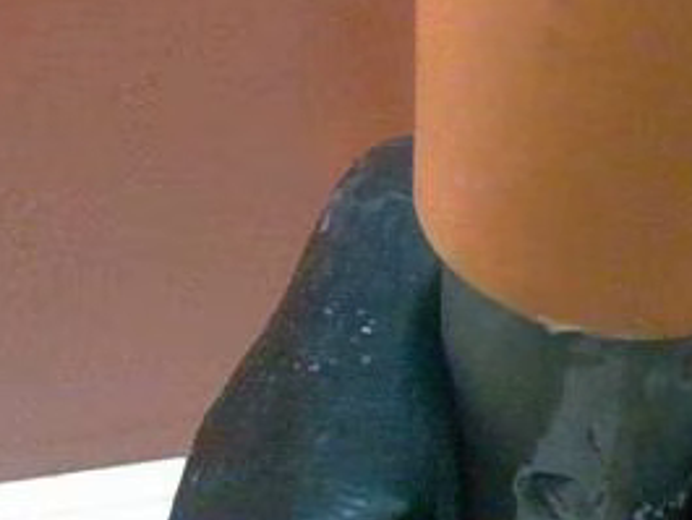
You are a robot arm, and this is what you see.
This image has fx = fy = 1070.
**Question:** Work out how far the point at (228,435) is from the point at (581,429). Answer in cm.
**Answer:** 2.2 cm

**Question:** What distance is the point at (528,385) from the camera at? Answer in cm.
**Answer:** 6.6 cm

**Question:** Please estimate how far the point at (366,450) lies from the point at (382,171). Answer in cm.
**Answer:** 2.5 cm

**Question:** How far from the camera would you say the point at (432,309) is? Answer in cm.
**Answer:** 7.0 cm

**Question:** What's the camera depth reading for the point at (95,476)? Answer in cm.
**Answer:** 106.8 cm

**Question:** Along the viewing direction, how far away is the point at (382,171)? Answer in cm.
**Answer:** 7.9 cm

